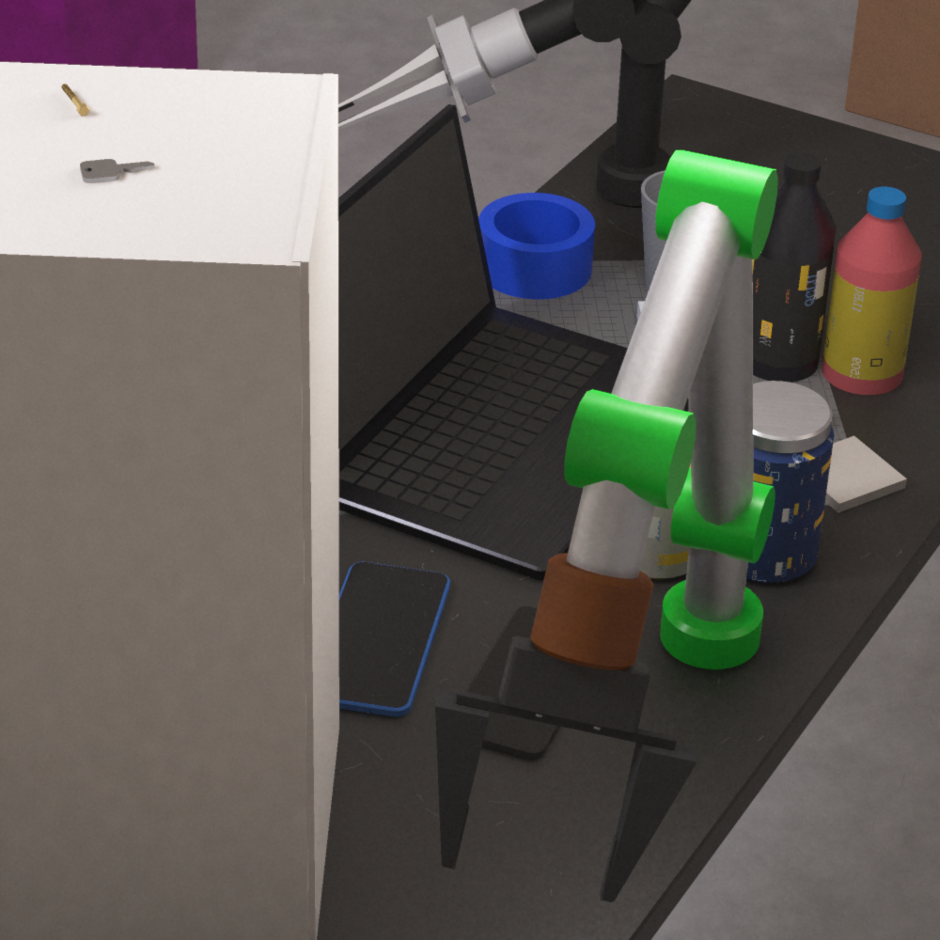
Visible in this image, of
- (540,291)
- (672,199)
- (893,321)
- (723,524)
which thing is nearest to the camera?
(672,199)

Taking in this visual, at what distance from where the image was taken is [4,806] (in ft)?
5.13

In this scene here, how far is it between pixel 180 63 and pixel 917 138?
3.922ft

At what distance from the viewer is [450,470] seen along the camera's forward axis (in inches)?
79.96

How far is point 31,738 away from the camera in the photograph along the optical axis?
60.25 inches

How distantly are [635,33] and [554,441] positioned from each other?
1.425 feet

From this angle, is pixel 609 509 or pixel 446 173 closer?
pixel 609 509

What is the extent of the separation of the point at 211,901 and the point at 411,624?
1.111 ft

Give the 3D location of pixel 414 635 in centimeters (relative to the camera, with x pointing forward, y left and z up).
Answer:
(187.3, 4.1, -12.0)

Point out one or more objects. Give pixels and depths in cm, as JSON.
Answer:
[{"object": "bottle", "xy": [793, 276], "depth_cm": 210.4}, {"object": "bolt", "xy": [75, 101], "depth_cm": 145.8}]

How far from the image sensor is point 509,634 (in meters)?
1.88

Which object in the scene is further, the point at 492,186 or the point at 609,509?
the point at 492,186

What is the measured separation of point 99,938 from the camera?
64.12 inches

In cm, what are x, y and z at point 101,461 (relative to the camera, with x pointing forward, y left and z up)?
(140.9, 20.1, 0.5)

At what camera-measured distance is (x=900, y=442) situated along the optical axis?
6.894 ft

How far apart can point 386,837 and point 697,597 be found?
0.30m

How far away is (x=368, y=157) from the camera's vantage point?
13.393ft

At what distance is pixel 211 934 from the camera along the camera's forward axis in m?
1.62
